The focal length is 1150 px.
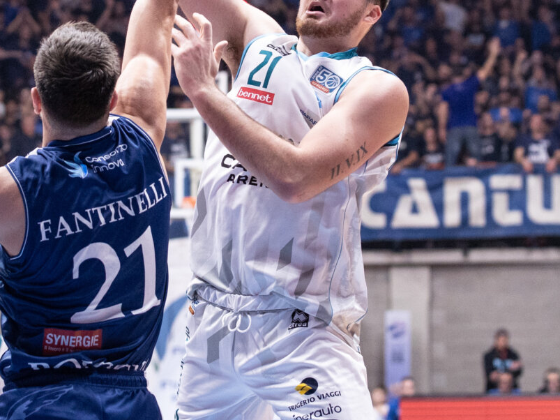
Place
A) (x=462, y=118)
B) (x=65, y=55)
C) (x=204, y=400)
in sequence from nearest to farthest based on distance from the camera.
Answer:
(x=65, y=55) < (x=204, y=400) < (x=462, y=118)

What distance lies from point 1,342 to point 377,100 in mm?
4472

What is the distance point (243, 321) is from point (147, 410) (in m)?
0.68

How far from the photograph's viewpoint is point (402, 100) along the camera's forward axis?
13.3 feet

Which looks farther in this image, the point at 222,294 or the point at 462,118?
the point at 462,118

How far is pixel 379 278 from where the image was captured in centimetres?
1570

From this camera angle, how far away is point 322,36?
14.2 feet

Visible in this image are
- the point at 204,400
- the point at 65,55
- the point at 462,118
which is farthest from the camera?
the point at 462,118

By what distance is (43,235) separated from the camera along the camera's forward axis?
3.31 metres

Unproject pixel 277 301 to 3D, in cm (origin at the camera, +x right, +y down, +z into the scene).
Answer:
(-1, 32, 410)

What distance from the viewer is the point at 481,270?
15.8 metres

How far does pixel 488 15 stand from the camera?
1852 centimetres

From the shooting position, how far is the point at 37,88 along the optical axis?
11.6 feet

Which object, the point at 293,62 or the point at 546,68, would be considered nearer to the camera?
the point at 293,62

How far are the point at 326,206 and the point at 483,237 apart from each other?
11.5m

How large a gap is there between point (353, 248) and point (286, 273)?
33 centimetres

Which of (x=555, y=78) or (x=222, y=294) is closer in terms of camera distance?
(x=222, y=294)

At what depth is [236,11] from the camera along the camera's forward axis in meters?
4.58

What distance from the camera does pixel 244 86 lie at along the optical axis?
4.32 metres

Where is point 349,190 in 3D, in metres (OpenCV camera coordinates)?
(0.26, -0.07, 4.27)

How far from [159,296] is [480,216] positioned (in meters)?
11.9

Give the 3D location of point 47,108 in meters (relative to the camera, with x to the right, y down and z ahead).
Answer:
(-0.71, -0.31, 3.45)

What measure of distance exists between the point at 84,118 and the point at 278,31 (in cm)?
128
